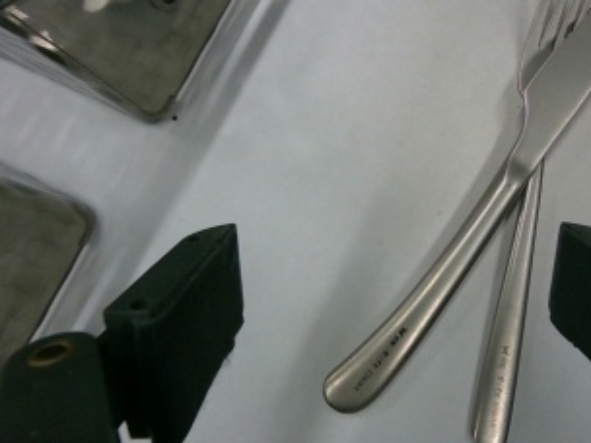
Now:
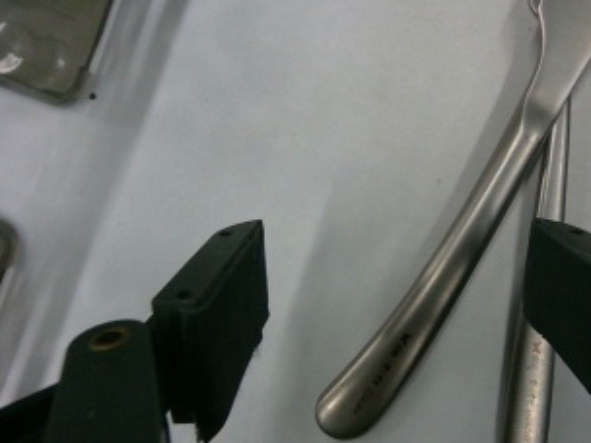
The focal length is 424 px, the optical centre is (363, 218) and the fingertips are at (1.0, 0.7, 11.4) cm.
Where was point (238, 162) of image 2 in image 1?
[282, 181]
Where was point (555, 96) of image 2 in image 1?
[532, 158]
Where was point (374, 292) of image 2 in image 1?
[380, 293]
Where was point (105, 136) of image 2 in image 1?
[180, 150]
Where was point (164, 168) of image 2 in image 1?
[223, 179]
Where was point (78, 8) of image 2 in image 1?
[177, 51]
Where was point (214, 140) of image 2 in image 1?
[266, 163]
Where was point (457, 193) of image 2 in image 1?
[452, 223]
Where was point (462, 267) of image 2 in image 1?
[452, 280]
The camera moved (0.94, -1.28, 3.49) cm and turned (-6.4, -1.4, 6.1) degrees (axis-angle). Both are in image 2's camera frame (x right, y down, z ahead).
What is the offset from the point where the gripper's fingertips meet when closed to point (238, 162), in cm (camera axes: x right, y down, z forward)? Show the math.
Same point in image 1: (282, 181)
Lens distortion: small
Without the rotation = (282, 181) rotated by (6.4, 1.4, -6.1) degrees = (286, 141)
Parallax in x = 286 - 238 = 48 px
Pixels from centre = 286 - 363 = -77 px
Depth = (focal length * move right - pixels from centre * move ahead) / parallax = (424 * 0.94 - (-77) * 3.49) / 48 = (398.56 - (-268.73)) / 48 = 667.29 / 48 = 13.9 cm
Right of the camera = (x - centre x) * depth / focal length = (238 - 363) * 13.9 / 424 = -4.1 cm
Down from the camera = (y - centre y) * depth / focal length = (162 - 218) * 13.9 / 424 = -1.8 cm
From the fingertips = (right, down, depth) - fingertips = (-4.1, -1.8, 13.9) - (1.0, 0.7, 11.4) = (-5.1, -2.5, 2.5) cm
Between the fingers? no
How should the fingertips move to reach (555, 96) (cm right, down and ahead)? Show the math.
Same point in image 1: (532, 158)
Lens distortion: small
Without the rotation = (532, 158) rotated by (6.4, 1.4, -6.1) degrees = (538, 89)
Parallax in x = 538 - 555 = -17 px
Pixels from centre = 538 - 363 = 175 px
Depth = (focal length * move right - pixels from centre * move ahead) / parallax = (424 * 0.94 - 175 * 3.49) / (-17) = (398.56 - 610.75) / (-17) = -212.19 / (-17) = 12.5 cm
Right of the camera = (x - centre x) * depth / focal length = (555 - 363) * 12.5 / 424 = 5.7 cm
Down from the camera = (y - centre y) * depth / focal length = (96 - 218) * 12.5 / 424 = -3.6 cm
From the fingertips = (right, down, depth) - fingertips = (5.7, -3.6, 12.5) - (1.0, 0.7, 11.4) = (4.7, -4.3, 1.1) cm
Between the fingers? no
